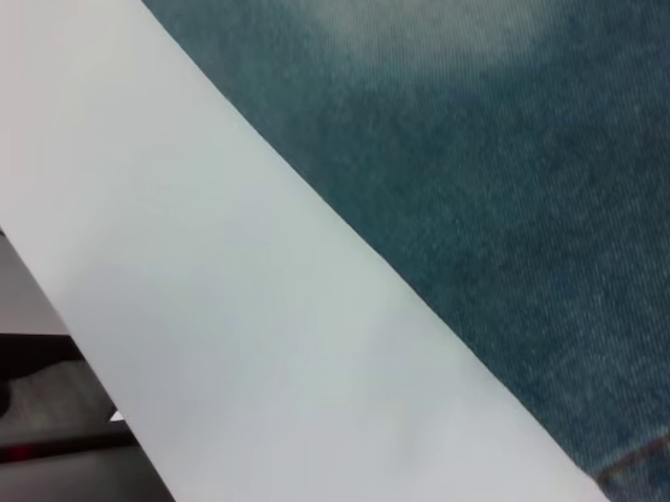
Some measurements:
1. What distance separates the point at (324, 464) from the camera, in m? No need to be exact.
0.27
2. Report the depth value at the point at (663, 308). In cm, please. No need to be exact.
22
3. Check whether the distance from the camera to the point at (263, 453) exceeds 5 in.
yes
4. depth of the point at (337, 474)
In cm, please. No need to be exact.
27
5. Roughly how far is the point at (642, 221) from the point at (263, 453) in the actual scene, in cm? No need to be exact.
14
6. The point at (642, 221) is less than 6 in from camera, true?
no
